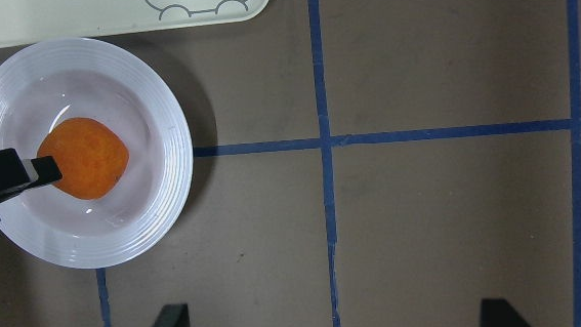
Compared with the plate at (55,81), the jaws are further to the right in the image.
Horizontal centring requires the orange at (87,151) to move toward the right.
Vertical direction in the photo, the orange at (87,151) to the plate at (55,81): up.
